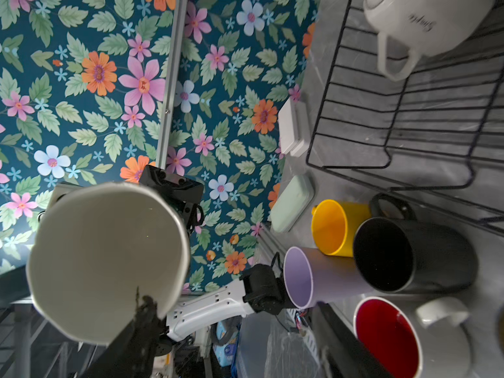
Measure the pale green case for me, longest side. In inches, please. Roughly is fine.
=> 7
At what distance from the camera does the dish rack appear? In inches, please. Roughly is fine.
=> 12
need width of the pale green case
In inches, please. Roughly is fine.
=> 3
